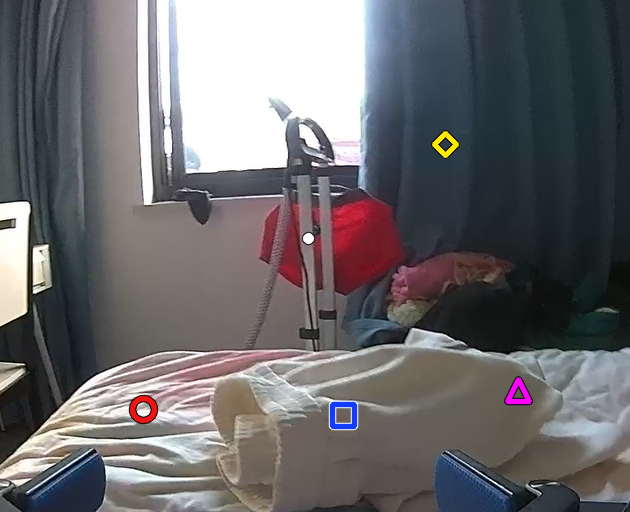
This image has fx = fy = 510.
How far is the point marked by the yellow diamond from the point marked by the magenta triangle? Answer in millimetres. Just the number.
1340
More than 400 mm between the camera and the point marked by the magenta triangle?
Yes.
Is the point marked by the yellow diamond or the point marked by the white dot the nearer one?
point marked by the white dot
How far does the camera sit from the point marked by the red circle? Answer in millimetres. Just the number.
584
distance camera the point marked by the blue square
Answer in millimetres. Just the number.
394
